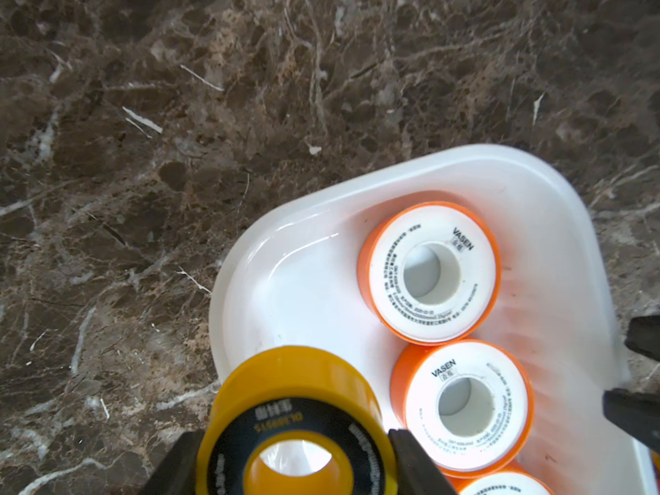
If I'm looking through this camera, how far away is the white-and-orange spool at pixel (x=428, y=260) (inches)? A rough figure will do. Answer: Somewhere near 7 in.
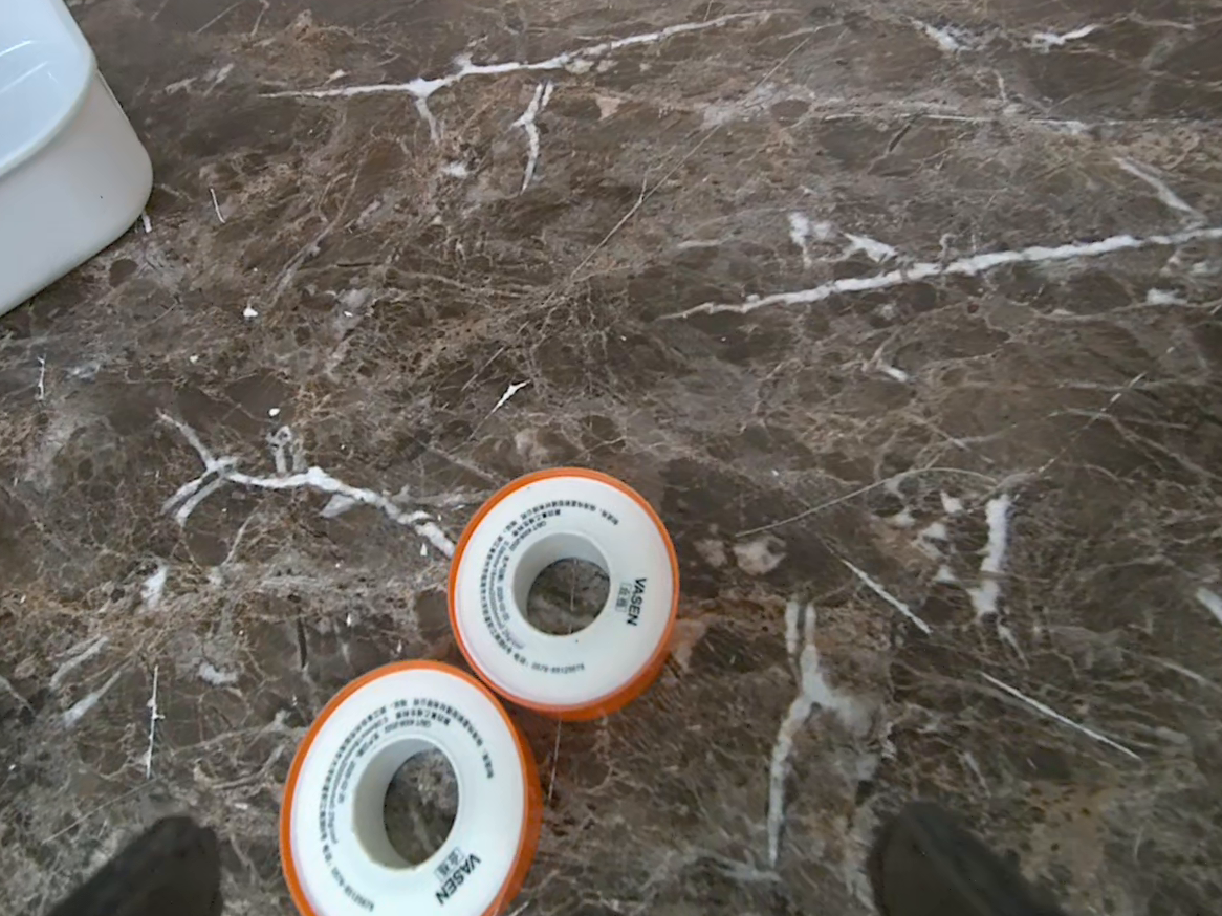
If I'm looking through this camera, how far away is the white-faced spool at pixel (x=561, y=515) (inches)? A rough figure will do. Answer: Somewhere near 9 in.
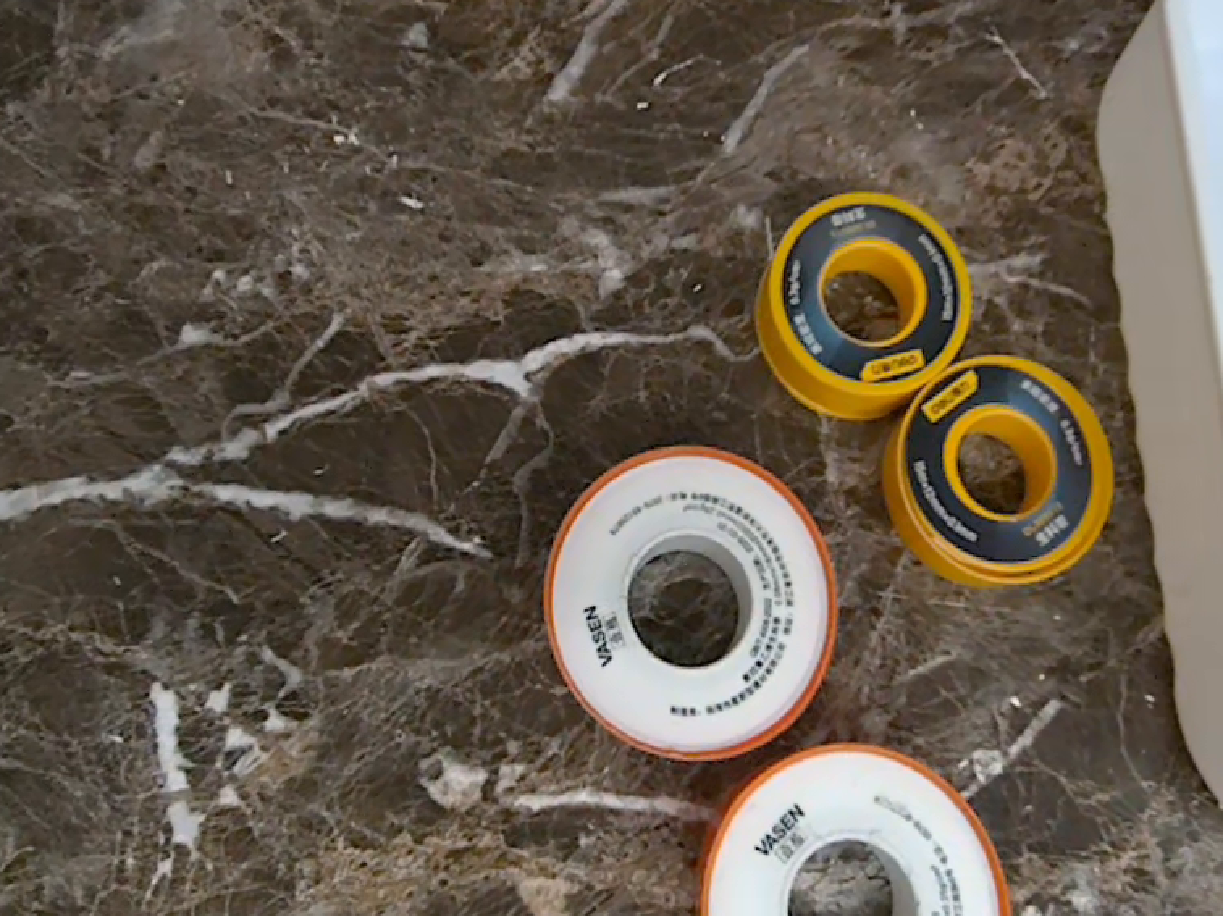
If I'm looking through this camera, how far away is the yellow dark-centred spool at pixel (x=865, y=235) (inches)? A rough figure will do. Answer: Somewhere near 12 in.
